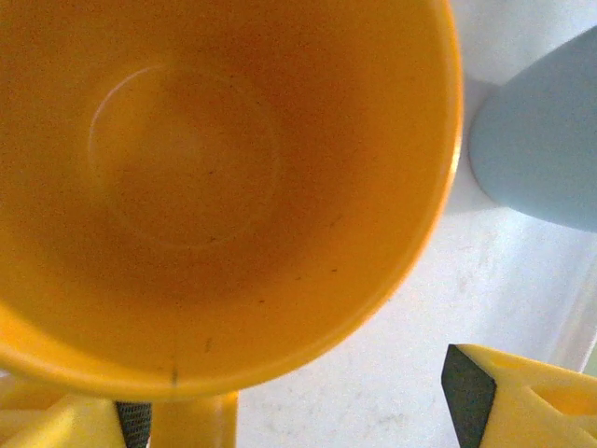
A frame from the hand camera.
<question>sideways and vertical correction to aim the gripper at the pale blue cup (millimeters)?</question>
<answer>right: 83 mm; up: 38 mm</answer>
<question>Depth reading at the pale blue cup (millimeters)?</question>
<answer>131 mm</answer>
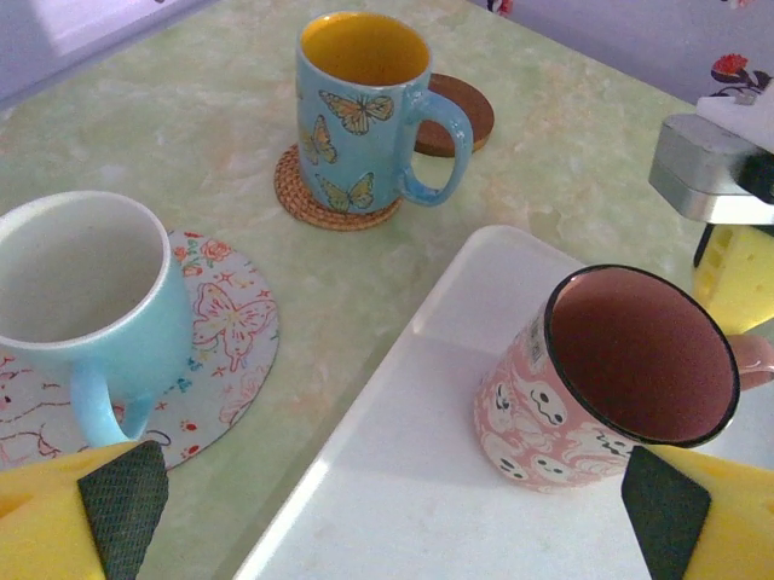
<question>Depth reading at the butterfly mug seen at (364, 96) (millimeters)?</question>
<answer>276 mm</answer>
